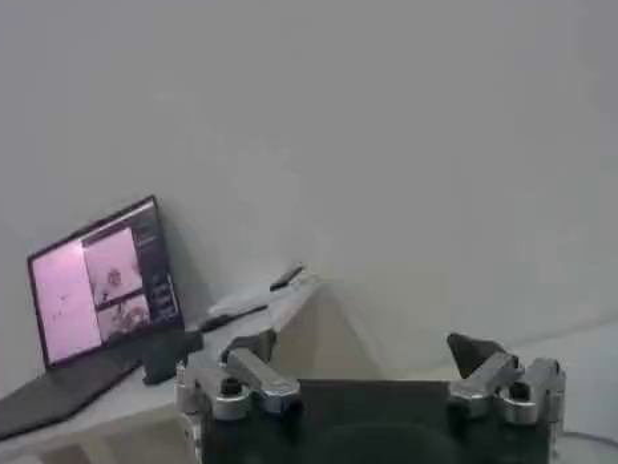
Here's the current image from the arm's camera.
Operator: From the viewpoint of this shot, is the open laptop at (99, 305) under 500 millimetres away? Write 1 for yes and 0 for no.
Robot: 0
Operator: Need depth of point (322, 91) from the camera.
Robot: Around 666 millimetres.
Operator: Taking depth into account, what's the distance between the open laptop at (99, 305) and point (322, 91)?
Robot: Around 582 millimetres, point to point.
